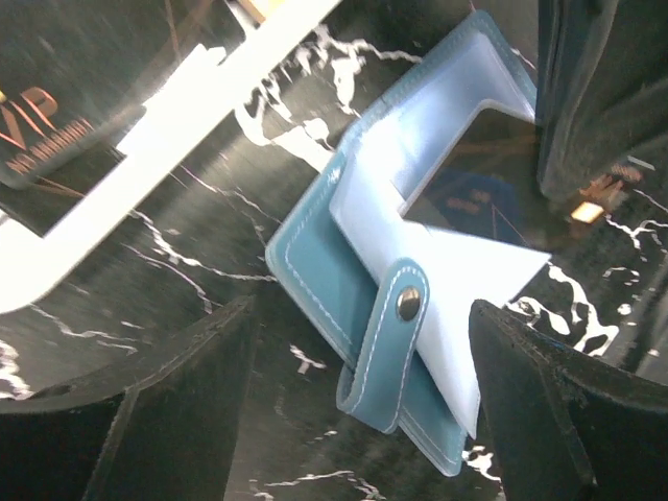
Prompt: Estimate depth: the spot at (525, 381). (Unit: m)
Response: Estimated at 0.092 metres.

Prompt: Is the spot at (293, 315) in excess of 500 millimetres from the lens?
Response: no

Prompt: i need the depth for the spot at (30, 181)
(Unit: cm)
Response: Its depth is about 14.1 centimetres.

